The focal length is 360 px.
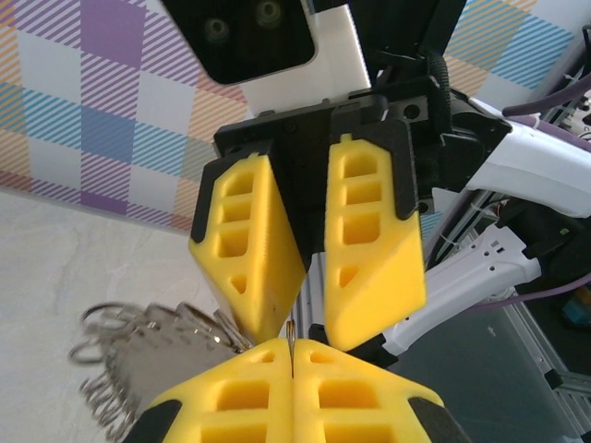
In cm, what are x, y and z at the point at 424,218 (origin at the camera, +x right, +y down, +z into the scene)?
(28.1, -0.9, 76.0)

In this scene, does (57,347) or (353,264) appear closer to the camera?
(353,264)

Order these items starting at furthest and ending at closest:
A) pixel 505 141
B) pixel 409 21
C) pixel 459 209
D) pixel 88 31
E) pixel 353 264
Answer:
pixel 459 209 > pixel 88 31 > pixel 505 141 > pixel 409 21 > pixel 353 264

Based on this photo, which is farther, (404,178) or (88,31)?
(88,31)

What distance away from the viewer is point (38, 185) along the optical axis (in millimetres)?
687

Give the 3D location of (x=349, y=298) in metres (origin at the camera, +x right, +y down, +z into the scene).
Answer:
(0.015, 0.019, 0.090)

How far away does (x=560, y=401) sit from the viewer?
26.35 inches

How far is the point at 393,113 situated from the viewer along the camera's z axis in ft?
0.47

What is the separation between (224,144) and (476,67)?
22.70 inches

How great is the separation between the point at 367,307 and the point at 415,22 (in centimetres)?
15.8

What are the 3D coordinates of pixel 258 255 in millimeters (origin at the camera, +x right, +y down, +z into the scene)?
(-9, 10, 107)

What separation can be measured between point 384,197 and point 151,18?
55.7 centimetres

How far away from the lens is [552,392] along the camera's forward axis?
68.2cm

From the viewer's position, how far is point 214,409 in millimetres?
66

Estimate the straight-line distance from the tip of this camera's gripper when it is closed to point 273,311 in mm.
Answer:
20

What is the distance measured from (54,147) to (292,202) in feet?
2.16

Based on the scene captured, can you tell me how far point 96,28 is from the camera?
1.731 ft

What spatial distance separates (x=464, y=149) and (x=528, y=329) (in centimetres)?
77.8

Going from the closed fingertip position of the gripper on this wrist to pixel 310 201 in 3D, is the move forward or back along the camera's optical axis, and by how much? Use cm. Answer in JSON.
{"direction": "forward", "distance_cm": 7.1}

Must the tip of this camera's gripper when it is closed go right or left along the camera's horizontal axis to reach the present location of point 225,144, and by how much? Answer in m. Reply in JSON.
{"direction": "left", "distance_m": 0.027}

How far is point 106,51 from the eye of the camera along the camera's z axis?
1.796ft

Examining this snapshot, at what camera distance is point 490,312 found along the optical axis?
80.9cm

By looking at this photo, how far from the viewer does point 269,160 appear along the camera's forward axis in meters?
0.13

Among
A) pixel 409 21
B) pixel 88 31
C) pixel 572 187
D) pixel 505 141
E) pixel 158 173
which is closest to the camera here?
pixel 409 21

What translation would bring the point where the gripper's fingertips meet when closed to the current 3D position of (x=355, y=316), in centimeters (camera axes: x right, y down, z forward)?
(1.6, -1.2, -0.1)

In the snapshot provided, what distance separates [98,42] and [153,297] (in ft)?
1.29

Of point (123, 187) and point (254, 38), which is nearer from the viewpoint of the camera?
point (254, 38)
